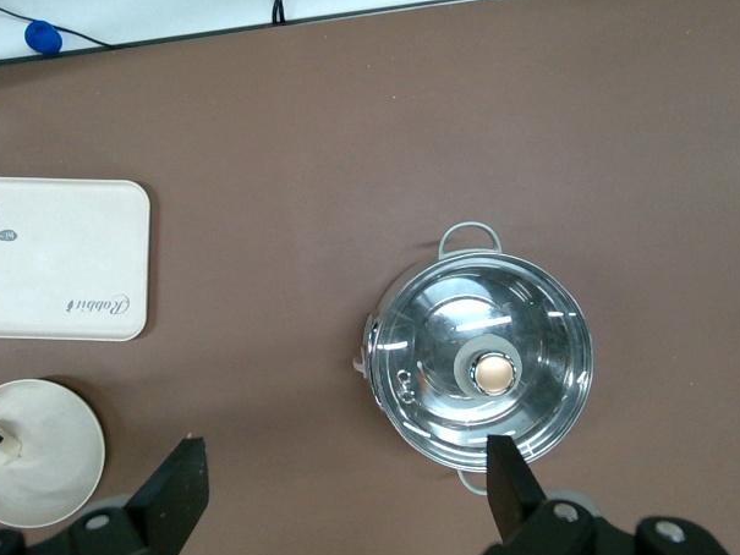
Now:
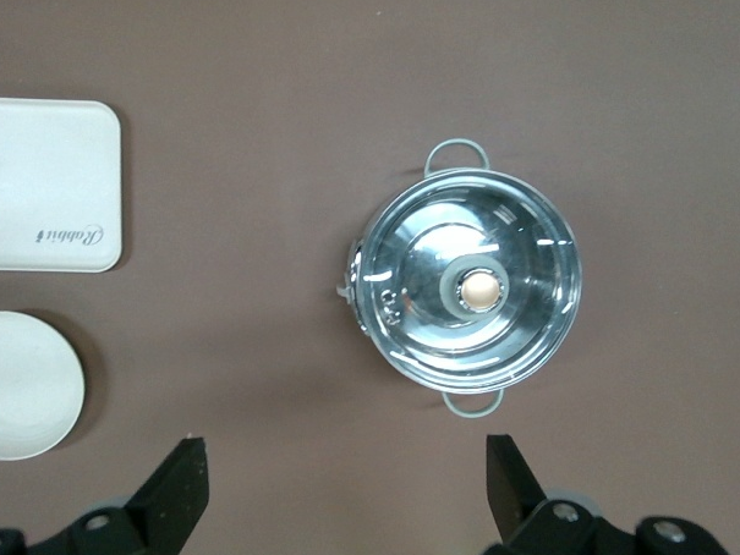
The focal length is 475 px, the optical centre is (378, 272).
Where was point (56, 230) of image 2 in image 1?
[86, 300]
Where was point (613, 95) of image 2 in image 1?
[620, 172]
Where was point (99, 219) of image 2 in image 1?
[126, 289]
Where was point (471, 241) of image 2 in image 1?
[485, 313]
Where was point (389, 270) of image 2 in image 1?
[405, 341]
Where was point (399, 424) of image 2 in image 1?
[414, 495]
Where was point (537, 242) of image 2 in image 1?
[549, 318]
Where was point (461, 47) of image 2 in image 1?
[472, 127]
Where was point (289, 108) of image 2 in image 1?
[308, 185]
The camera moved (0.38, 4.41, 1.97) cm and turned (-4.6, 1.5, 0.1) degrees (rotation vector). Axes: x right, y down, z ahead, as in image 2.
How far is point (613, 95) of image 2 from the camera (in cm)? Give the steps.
Same point in image 1: (620, 172)
Lens distortion: small
Without the rotation = (620, 172) rotated by (4.6, -1.5, -0.1) degrees = (609, 133)
Shift in y = 133 − 95 = 38 px
Pixels from centre = 133 − 272 = -139 px
Depth = (focal length × move down − pixels from centre × move ahead) ÷ shift = (475 × 4.41 − (-139) × 1.97) ÷ 38 = (2094.75 − (-273.83)) ÷ 38 = 2368.58 ÷ 38 = 62.3 cm
